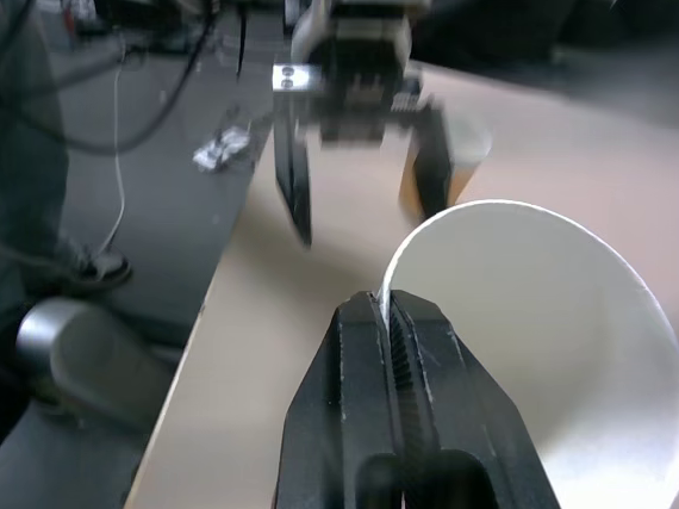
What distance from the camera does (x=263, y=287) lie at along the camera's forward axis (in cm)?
36.4

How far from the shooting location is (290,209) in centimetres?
22.4

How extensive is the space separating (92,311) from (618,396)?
0.433 m

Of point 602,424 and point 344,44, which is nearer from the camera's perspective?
point 602,424

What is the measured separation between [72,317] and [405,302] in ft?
1.370

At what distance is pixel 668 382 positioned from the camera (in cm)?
10.7

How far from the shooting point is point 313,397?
0.214ft

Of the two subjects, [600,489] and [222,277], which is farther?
[222,277]

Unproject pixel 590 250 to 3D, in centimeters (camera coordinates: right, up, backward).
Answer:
(6.2, 0.1, -11.7)

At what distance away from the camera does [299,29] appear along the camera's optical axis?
0.237 m

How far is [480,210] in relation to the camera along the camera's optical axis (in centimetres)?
11.0

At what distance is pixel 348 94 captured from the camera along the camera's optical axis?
0.229 metres

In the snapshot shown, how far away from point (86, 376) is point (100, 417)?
49mm

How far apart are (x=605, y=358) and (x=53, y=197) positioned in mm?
965

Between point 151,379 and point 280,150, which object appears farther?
point 151,379

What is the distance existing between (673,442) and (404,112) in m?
0.185

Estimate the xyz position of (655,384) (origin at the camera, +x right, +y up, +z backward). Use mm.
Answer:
(74, -31, -110)

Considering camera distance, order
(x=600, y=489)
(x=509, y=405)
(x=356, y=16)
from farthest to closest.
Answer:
(x=356, y=16) > (x=600, y=489) > (x=509, y=405)

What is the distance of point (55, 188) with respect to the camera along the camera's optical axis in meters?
0.860

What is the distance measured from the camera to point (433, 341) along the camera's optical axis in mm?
71

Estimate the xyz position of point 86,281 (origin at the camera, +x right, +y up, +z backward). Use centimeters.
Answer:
(-61.5, -6.7, -112.5)

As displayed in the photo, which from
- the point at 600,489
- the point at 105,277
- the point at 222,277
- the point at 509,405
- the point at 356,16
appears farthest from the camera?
the point at 105,277

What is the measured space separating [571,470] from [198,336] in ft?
0.873
